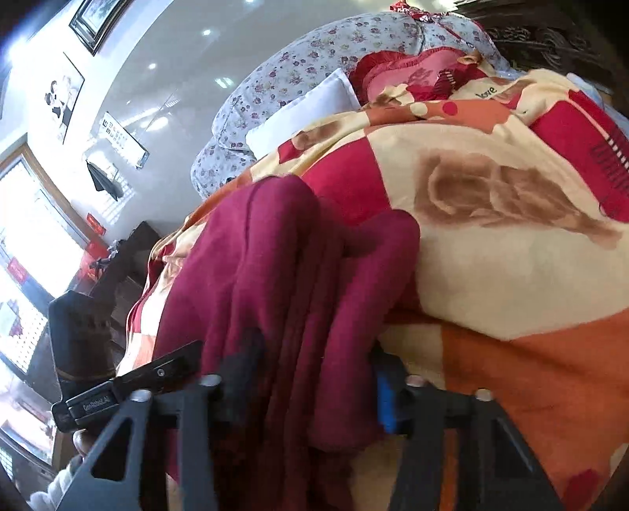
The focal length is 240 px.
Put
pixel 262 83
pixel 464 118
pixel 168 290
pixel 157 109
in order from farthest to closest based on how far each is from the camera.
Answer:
pixel 157 109
pixel 262 83
pixel 168 290
pixel 464 118

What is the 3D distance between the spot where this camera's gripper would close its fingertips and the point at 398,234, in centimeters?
7.5

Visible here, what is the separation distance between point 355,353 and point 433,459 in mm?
54

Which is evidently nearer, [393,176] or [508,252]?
[508,252]

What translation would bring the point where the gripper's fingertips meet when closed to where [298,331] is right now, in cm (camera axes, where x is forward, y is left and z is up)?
(-2.2, 0.7, 0.9)

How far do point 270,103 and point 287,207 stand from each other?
0.793m

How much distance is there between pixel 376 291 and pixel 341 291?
18 millimetres

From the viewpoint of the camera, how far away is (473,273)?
0.363 feet

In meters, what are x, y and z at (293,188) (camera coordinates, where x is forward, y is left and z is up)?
(0.131, 0.010, 0.047)

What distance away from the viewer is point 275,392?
9.3 centimetres

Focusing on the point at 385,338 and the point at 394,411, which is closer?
the point at 394,411

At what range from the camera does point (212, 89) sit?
0.885 m

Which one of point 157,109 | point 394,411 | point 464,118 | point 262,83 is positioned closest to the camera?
point 394,411

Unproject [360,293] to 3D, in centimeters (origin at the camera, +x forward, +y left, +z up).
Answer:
(10.5, -2.2, -1.0)

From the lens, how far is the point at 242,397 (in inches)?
2.90

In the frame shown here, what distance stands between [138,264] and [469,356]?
2617mm

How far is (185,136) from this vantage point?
1.089 meters

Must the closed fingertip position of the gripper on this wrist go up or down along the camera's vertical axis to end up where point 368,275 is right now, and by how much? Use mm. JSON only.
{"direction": "up", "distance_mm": 34}

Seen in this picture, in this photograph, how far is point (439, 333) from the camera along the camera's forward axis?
0.109 meters

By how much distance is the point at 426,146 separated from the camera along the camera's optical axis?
228 mm

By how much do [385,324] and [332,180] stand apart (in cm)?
20.1

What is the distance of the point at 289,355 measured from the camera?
0.101 metres

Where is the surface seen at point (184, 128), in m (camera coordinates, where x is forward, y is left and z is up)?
(1.053, 0.713, 0.805)

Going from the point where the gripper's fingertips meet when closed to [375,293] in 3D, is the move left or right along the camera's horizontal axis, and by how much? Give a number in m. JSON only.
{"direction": "right", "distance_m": 0.028}

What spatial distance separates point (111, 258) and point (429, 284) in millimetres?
2009

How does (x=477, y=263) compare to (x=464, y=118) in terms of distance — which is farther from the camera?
(x=464, y=118)

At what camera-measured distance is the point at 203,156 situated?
0.887 meters
